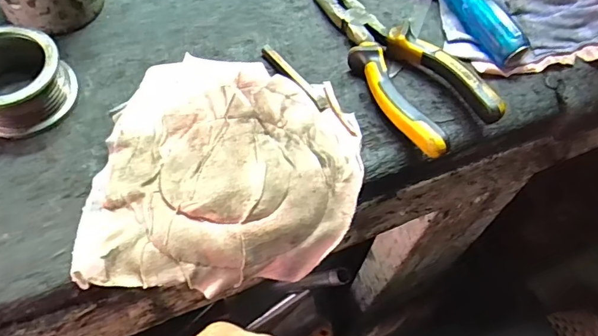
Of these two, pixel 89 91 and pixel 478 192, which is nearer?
pixel 89 91

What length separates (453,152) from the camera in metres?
0.319

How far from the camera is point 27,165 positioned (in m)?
0.294

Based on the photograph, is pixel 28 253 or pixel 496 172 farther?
pixel 496 172

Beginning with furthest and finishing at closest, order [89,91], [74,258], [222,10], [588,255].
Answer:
1. [588,255]
2. [222,10]
3. [89,91]
4. [74,258]

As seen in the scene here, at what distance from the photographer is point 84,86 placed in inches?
12.70

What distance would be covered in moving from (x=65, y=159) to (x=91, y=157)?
0.051ft

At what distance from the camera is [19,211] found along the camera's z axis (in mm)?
278

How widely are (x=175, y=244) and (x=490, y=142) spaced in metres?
0.225

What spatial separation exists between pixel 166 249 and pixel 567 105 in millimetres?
297

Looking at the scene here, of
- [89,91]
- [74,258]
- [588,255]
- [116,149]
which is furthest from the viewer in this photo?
[588,255]

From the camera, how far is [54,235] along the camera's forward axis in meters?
0.269

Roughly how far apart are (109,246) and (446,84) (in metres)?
0.244

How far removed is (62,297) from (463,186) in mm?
293

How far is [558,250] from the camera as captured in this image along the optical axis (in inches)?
44.40

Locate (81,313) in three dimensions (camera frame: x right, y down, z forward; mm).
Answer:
(-125, 84, 278)

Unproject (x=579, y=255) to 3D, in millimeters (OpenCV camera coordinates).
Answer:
(681, 212, 1099)

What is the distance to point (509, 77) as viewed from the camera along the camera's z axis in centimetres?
34.0

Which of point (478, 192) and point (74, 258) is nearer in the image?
point (74, 258)

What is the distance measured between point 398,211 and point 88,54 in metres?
0.252

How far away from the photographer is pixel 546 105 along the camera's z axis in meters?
0.333

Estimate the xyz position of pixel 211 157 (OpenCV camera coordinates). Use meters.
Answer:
(-0.053, -0.007, 0.289)

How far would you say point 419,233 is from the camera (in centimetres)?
43.4
